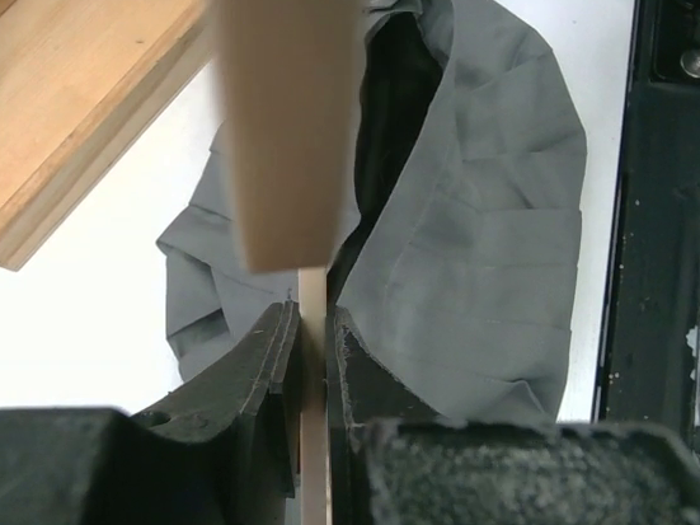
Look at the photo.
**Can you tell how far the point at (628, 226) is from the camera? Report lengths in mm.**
Roughly 451 mm from the viewpoint.

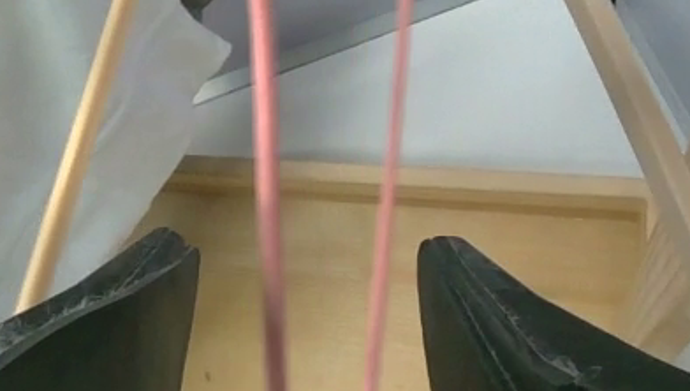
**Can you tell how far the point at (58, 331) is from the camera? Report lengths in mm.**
Roughly 88 mm from the viewpoint.

